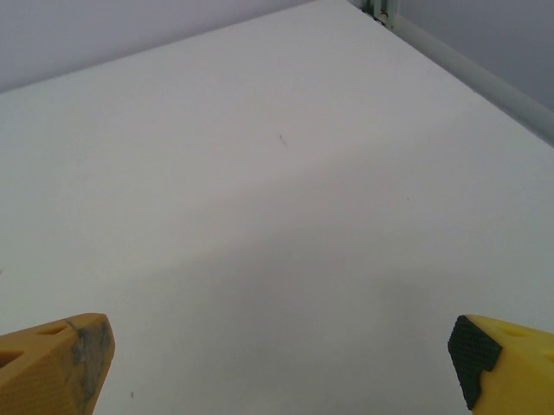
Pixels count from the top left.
Q: Verify: point column 157, row 17 has smaller depth from the camera than point column 366, row 346.
A: Nope
Q: What is the direct line distance between point column 280, row 26 and point column 157, row 17, in meters?
A: 0.148
Q: How far from point column 366, row 346 is point column 112, row 239, in meters?
A: 0.163
Q: Work out how much farther point column 112, row 239 lies from the camera than point column 419, row 271 does. I need it in meters.
A: 0.040
Q: Depth to point column 399, row 298, please. I need it in meters.
A: 0.167
Q: Looking at this photo, what's the depth of point column 396, row 220, in meters?
A: 0.196
Q: Camera distance of point column 280, row 26, in meters?
A: 0.384
Q: distance from point column 396, row 220 to point column 399, row 298, in meters?
A: 0.049
